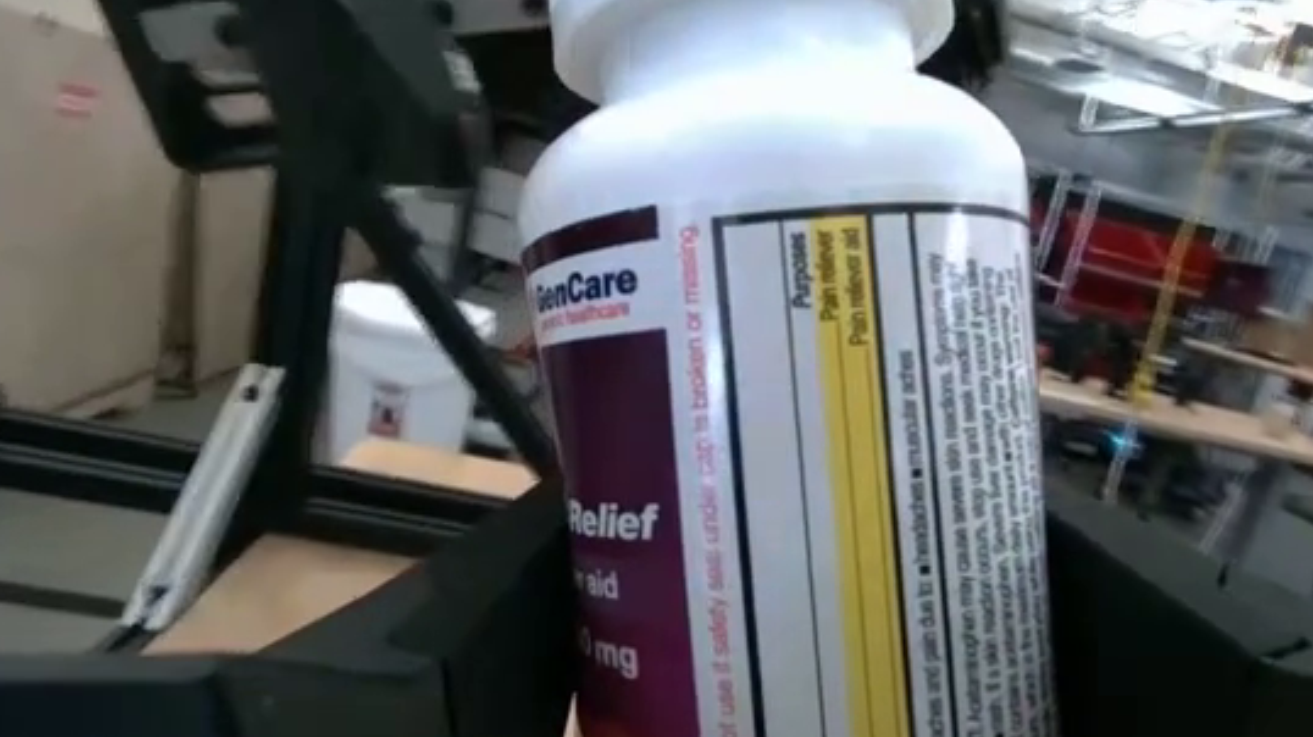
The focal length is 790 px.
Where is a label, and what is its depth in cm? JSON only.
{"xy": [796, 406], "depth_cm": 6.9}
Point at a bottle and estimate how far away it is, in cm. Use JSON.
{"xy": [774, 208], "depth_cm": 6.9}
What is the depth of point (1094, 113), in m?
4.589
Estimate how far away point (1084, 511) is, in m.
0.087
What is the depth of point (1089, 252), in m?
4.525
